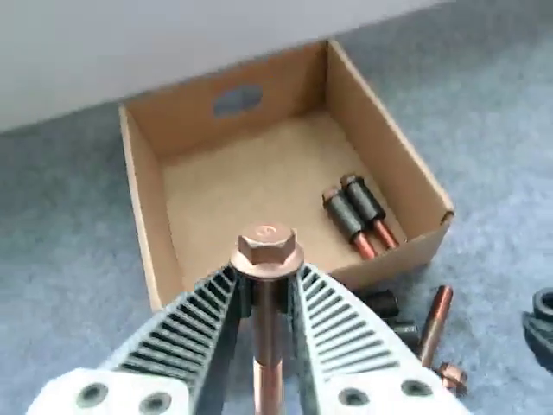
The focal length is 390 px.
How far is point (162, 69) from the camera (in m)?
0.42
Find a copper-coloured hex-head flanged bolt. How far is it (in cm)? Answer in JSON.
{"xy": [342, 213], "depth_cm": 28.4}
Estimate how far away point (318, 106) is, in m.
0.37
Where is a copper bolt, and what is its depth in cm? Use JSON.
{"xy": [436, 317], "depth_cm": 24.6}
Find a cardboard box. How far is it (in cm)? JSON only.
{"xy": [216, 168], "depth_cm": 33.6}
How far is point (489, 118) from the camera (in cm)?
35.0
